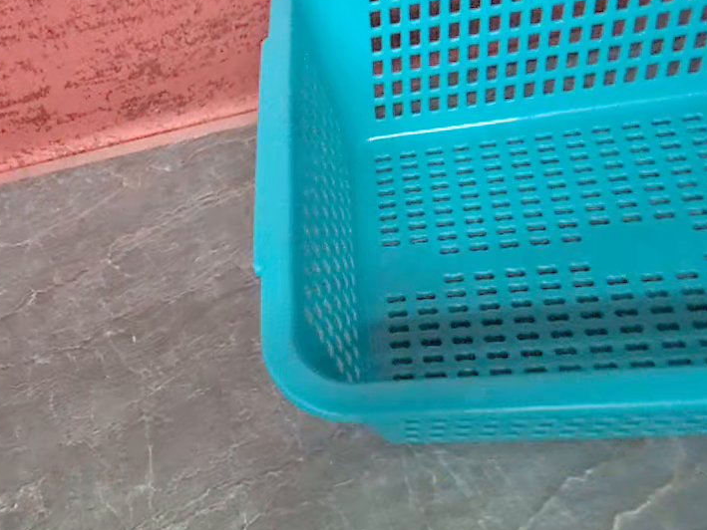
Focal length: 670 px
**Question:** Tell me the distance from the viewpoint to the surface at (173,272). In millimeters, please.
**Answer:** 403 millimetres

**Question:** Straight-line distance, the surface at (402,360) to the surface at (440,413)? In millimeters, please.
**Answer:** 126 millimetres

**Question:** Does the surface at (611,77) or the surface at (226,487) sit farther from the camera?
**Answer:** the surface at (611,77)

**Question:** Does the gap between the lens and the surface at (528,460) exceed 500 millimetres? Write 1 for yes and 0 for no.
**Answer:** 0

**Question:** How far back from the lens is the surface at (440,413)? In millimeters, please.
**Answer:** 231 millimetres

**Question:** In three-dimensional space, how far apart are the surface at (528,460) and the surface at (173,272)? In millimeters, please.
**Answer:** 217 millimetres

